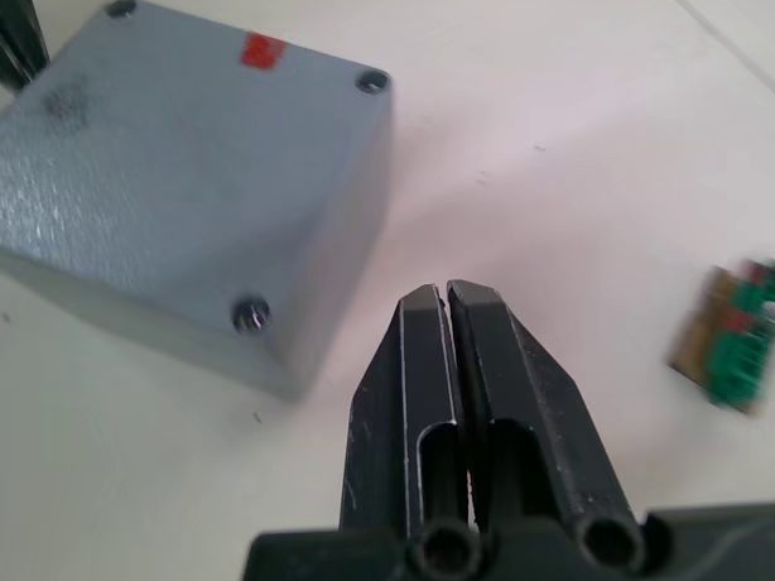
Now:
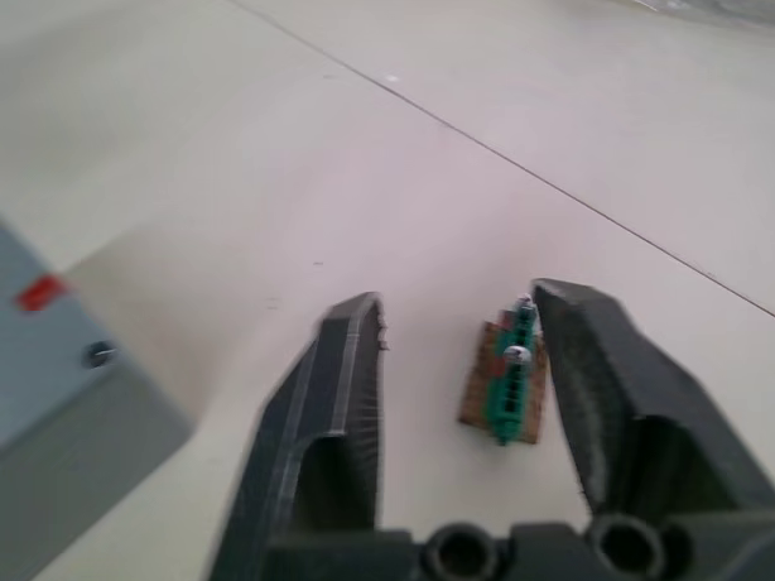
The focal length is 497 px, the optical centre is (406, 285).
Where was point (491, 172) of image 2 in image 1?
[753, 103]
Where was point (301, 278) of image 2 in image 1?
[518, 162]
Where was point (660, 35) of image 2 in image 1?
out of view
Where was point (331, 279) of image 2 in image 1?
[551, 172]
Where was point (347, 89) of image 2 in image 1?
out of view
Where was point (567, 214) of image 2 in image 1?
out of view
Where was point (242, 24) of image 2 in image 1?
out of view
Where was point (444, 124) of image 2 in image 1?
[706, 33]
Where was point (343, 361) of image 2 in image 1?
on the gripper
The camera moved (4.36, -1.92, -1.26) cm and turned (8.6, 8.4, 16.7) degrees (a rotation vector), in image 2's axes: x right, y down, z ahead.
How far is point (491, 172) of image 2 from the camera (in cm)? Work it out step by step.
Same point in image 1: (753, 103)
Lens distortion: small
Without the rotation = (753, 103) rotated by (-8.6, -8.4, -16.7) degrees = (594, 124)
Disparity in x = 594 - 491 = 103 px
Pixels from centre = 594 - 406 = 188 px
Depth = (focal length * move right - pixels from centre * move ahead) / disparity = (497 * 4.36 - 188 * (-1.26)) / 103 = (2166.92 - (-236.88)) / 103 = 2403.8 / 103 = 23.3 cm
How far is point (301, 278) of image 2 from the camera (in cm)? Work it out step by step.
Same point in image 1: (518, 162)
Lens distortion: small
Without the rotation = (518, 162) rotated by (-8.6, -8.4, -16.7) degrees = (415, 224)
Disparity in x = 415 - 301 = 114 px
Pixels from centre = 415 - 406 = 9 px
Depth = (focal length * move right - pixels from centre * move ahead) / disparity = (497 * 4.36 - 9 * (-1.26)) / 114 = (2166.92 - (-11.34)) / 114 = 2178.26 / 114 = 19.1 cm
